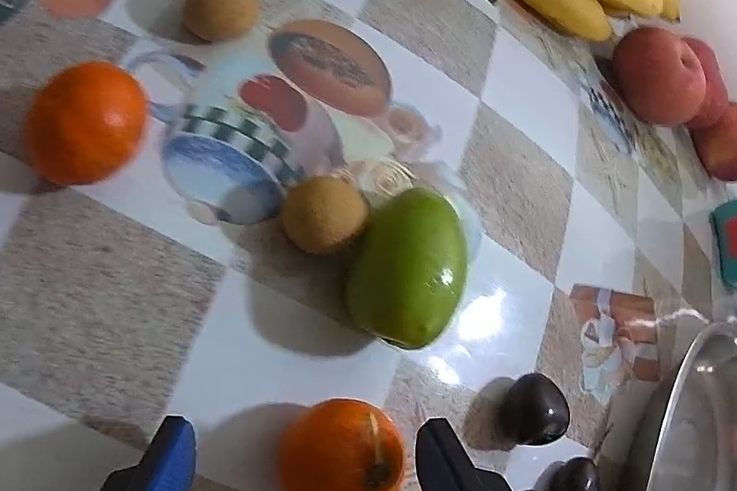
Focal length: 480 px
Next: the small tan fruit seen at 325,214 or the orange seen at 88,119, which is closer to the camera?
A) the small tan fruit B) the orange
B
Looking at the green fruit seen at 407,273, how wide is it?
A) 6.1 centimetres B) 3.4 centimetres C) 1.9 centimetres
B
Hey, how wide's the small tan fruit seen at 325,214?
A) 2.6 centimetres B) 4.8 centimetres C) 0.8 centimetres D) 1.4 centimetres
A
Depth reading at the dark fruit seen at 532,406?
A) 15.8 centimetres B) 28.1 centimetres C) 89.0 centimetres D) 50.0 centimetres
A
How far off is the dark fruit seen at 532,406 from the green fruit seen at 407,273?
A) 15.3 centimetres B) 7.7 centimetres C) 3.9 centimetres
B
